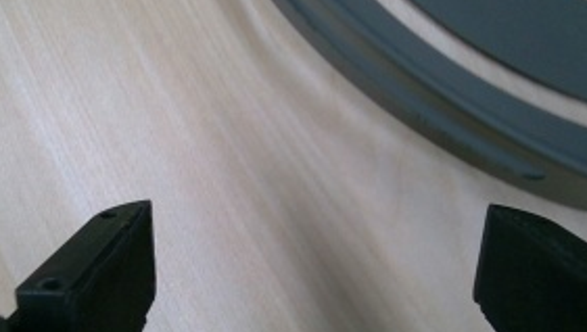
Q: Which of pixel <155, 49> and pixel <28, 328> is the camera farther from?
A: pixel <155, 49>
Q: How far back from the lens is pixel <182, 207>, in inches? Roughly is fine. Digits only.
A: 6
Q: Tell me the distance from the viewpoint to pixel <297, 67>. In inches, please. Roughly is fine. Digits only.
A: 6
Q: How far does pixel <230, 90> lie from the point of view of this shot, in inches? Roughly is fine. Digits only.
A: 6
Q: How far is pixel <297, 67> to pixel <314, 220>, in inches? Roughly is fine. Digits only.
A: 2
